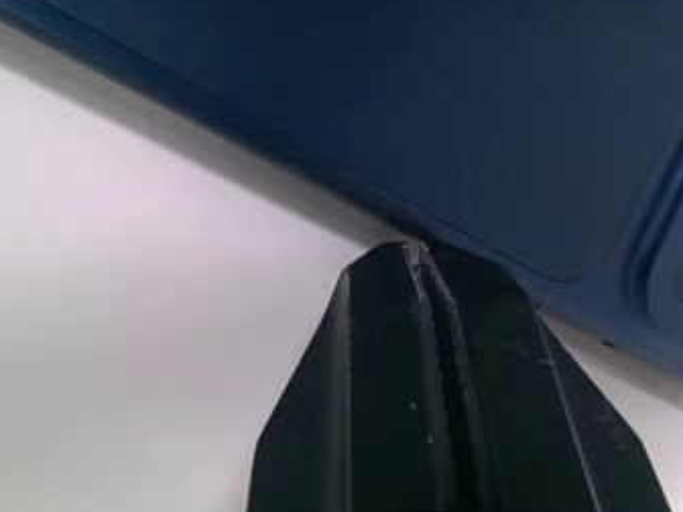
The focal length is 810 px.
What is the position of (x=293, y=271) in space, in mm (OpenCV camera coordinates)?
(-6, 2, 106)

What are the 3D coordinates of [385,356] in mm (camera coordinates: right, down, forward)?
(4, 8, 68)

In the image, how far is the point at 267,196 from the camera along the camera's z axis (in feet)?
0.344

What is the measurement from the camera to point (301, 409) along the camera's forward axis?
66 millimetres

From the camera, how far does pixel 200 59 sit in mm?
88

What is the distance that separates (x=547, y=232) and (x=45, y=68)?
0.226 ft

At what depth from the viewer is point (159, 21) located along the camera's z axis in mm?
86

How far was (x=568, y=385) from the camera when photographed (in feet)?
0.226

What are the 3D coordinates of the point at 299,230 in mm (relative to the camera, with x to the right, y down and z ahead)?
(-6, -3, 106)

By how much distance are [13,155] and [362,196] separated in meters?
0.041

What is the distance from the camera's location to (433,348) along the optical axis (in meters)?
0.070

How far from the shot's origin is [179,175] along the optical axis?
100 mm

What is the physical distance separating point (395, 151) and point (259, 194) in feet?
0.063

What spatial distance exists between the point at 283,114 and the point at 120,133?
21 millimetres

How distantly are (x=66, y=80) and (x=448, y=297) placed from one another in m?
0.054

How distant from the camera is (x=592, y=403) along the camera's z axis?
0.068m

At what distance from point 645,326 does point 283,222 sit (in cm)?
5.8

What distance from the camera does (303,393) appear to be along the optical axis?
6.7cm
